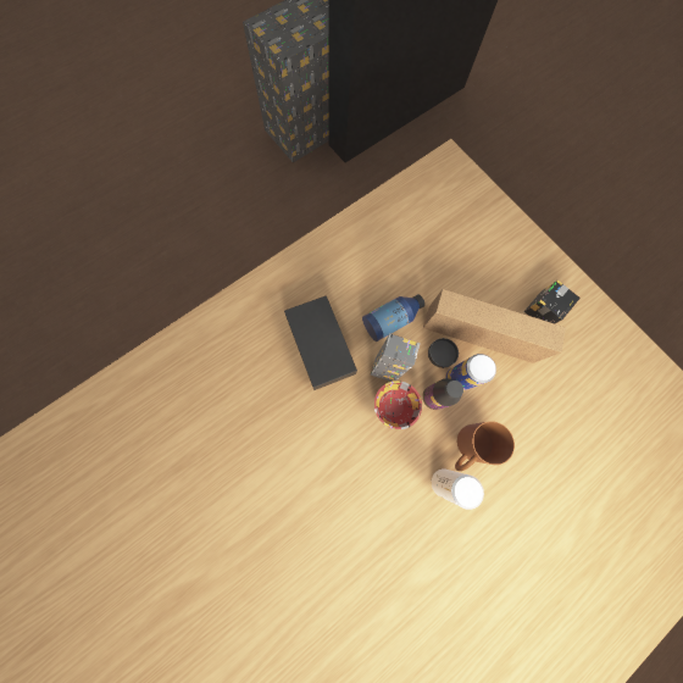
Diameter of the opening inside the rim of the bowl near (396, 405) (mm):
85 mm
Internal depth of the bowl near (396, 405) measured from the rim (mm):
48 mm
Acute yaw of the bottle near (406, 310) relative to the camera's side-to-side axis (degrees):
30°
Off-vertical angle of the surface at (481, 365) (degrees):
90°
